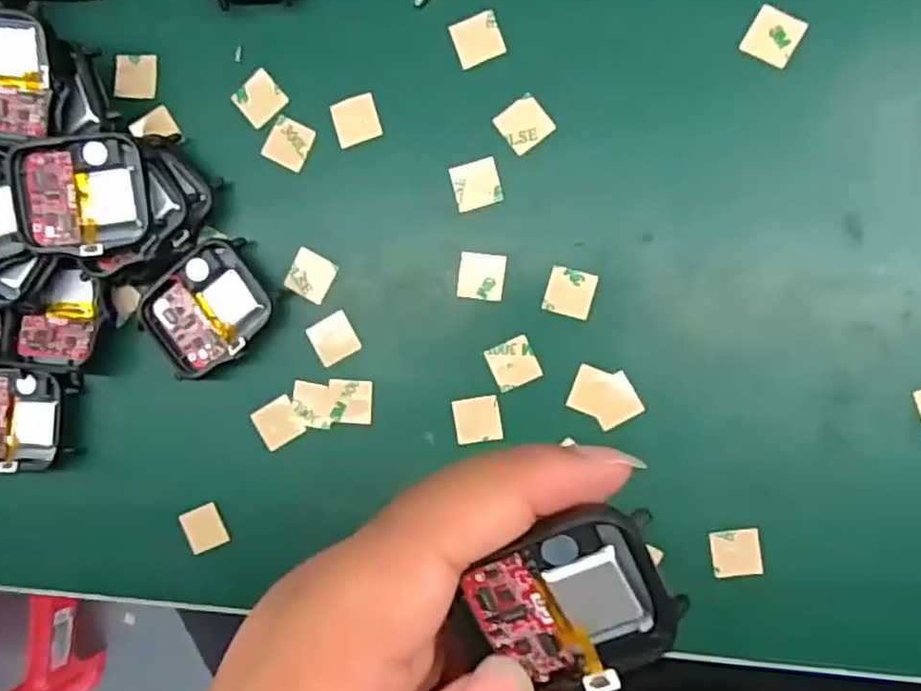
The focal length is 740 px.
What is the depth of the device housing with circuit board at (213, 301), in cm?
25.9
